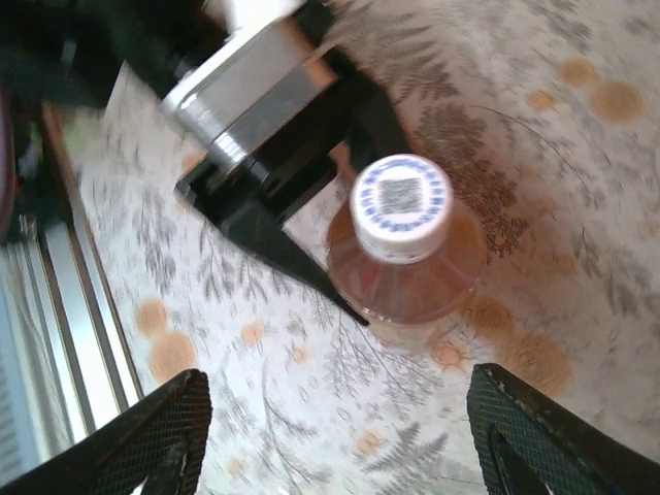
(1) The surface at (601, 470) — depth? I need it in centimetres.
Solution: 5.1
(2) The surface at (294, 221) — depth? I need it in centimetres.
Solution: 33.2
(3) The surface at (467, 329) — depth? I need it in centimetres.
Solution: 28.2
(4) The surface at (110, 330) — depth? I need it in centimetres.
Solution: 32.9
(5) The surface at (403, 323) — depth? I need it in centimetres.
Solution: 15.3
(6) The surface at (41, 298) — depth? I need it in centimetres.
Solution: 35.0
